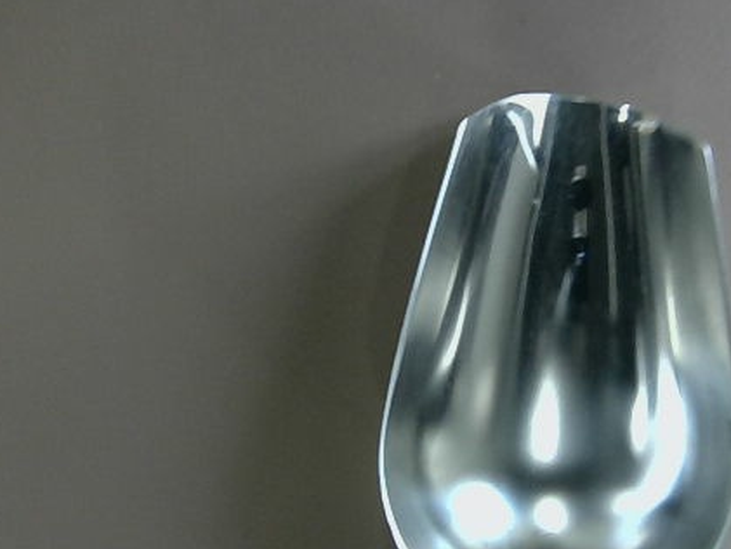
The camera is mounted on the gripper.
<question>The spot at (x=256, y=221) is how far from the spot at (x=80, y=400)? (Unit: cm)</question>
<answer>7.6 centimetres</answer>
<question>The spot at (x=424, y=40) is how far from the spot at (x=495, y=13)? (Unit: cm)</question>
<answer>2.1 centimetres</answer>
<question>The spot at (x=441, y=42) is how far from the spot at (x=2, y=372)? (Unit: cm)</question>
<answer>16.2 centimetres</answer>
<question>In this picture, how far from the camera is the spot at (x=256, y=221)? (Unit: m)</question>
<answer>0.237 metres</answer>
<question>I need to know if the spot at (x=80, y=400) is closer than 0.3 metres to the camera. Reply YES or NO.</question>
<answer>YES</answer>
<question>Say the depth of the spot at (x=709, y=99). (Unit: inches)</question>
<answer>8.8 inches</answer>
